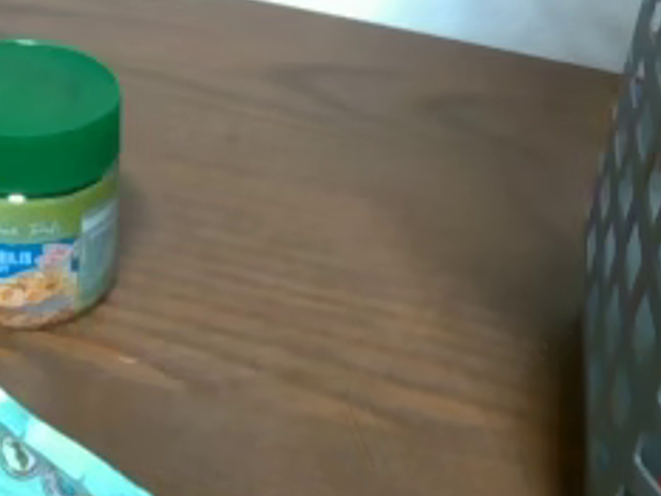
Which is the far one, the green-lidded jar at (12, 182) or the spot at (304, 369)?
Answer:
the spot at (304, 369)
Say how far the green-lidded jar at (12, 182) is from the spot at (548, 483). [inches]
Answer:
8.2 inches
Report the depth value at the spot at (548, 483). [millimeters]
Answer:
323 millimeters
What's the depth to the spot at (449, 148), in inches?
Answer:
19.6 inches
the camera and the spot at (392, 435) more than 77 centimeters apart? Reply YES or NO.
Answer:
NO
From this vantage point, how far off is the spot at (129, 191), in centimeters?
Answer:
41.5 centimeters
